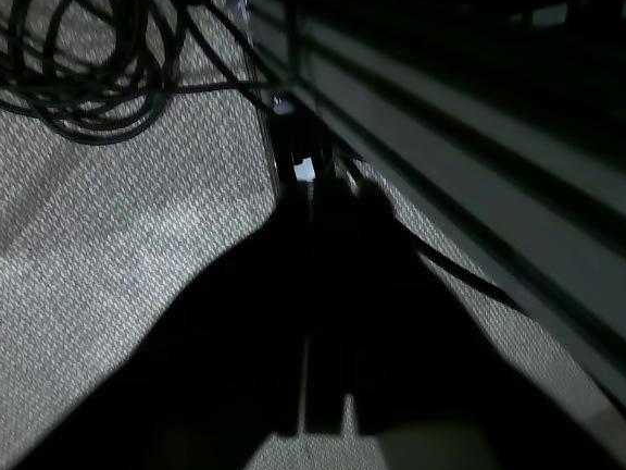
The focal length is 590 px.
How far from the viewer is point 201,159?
1.891ft

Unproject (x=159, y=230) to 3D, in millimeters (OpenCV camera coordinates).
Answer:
(-153, -4, 597)

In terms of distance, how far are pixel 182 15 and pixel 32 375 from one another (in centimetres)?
40.3

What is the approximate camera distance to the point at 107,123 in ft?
1.774

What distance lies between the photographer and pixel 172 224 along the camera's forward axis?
1.961ft

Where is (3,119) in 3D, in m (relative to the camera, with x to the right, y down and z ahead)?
(-0.266, -0.099, 0.521)

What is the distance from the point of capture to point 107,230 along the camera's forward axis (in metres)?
0.584

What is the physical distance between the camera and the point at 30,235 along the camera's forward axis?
568 millimetres

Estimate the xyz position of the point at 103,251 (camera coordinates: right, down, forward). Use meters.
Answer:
(-0.206, 0.017, 0.592)

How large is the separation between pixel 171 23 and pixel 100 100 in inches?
3.61

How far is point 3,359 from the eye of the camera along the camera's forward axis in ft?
2.021

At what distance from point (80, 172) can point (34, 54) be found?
4.20 inches

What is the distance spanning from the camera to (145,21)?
1.679 feet

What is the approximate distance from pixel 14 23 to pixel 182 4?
0.134 meters

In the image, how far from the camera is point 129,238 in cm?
59.2

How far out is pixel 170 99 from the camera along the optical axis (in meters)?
0.543
